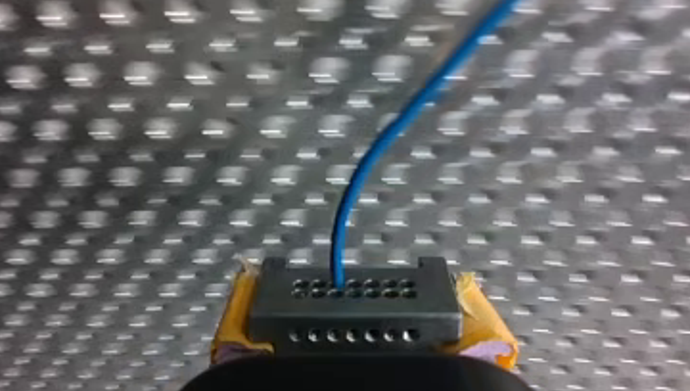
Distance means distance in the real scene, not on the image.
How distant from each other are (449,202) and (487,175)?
0.057ft

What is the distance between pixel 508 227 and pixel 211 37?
0.124 metres

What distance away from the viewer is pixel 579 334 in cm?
24.9

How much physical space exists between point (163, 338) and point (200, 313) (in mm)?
28

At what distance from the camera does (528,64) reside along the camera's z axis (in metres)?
0.178

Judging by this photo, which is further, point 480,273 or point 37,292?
point 37,292

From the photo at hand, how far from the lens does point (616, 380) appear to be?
26.6 centimetres

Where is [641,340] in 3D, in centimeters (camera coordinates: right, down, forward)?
(12.7, 6.2, 24.8)

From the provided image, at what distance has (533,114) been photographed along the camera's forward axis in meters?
0.188

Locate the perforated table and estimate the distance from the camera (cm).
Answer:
(108, 158), 20.9 cm

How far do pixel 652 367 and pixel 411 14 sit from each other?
19.7 cm

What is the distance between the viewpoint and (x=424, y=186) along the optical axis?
20.7 cm

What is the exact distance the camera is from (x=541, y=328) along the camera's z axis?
248 millimetres

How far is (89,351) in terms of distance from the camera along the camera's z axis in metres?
0.279

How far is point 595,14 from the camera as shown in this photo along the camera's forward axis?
16.8 centimetres

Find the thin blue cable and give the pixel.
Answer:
(395, 125)

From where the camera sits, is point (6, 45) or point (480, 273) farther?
point (480, 273)

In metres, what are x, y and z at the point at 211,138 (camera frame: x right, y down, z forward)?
(-0.046, -0.020, 0.201)
